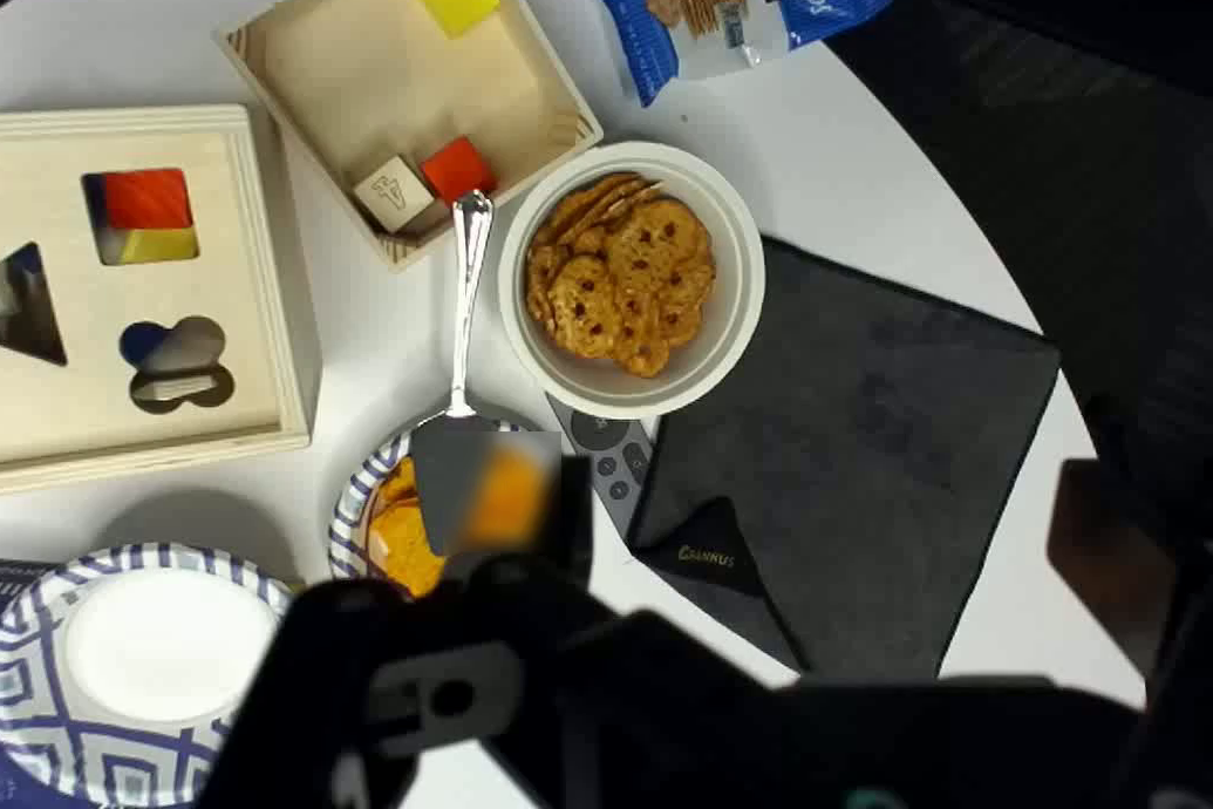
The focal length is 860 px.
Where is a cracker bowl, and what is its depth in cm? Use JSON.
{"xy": [595, 388], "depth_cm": 50.2}
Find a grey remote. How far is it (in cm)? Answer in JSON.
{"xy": [611, 441], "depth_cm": 55.5}
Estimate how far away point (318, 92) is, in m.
0.46
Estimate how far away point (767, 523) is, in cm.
61.5
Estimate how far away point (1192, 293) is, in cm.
157.0
